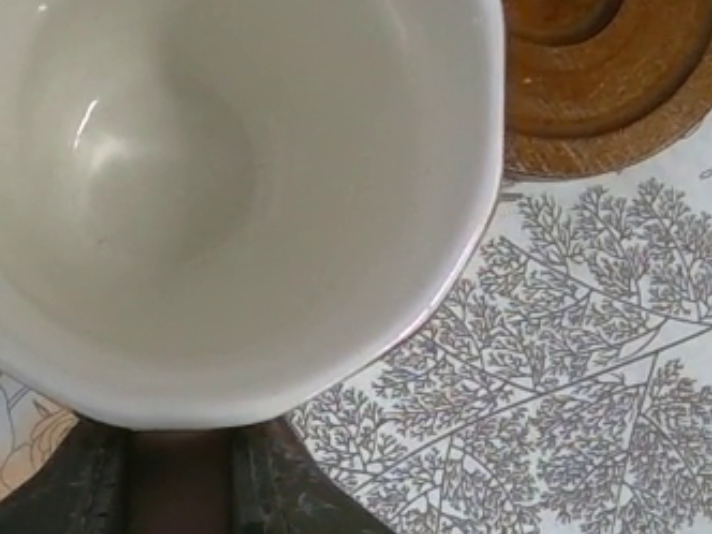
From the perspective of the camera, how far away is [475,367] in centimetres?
25.7

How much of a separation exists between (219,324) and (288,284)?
0.011 metres

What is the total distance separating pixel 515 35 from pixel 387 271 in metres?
0.150

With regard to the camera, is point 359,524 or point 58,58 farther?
point 58,58

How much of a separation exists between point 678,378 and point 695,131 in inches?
2.68

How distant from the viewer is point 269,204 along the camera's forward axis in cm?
13.5

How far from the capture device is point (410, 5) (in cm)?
12.5

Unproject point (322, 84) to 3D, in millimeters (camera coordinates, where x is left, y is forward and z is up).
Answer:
(5, 133, 26)

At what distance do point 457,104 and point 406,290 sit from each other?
0.082 feet

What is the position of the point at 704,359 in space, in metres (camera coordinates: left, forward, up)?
(-0.095, 0.273, -0.026)

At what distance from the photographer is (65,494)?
0.306 feet

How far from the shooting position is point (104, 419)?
108 mm

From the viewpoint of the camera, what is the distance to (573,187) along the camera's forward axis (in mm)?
264

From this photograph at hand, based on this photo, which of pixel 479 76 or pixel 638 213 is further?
pixel 638 213

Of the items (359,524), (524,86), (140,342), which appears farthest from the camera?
(524,86)

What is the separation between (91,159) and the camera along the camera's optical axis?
130 millimetres

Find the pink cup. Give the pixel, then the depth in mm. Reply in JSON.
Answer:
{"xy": [179, 106], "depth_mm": 136}

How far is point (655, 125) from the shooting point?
0.258 metres
